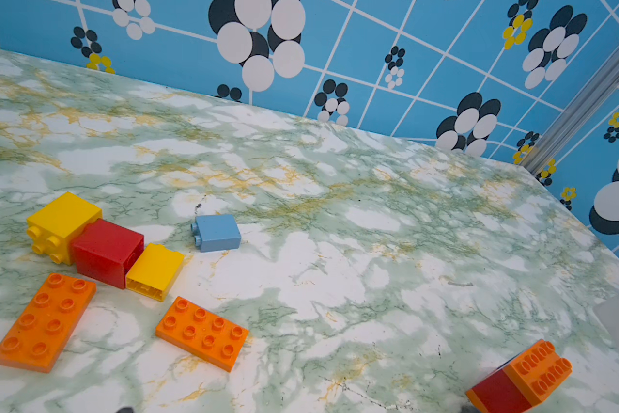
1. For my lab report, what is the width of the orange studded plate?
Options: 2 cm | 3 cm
3 cm
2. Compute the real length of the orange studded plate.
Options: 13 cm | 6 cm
6 cm
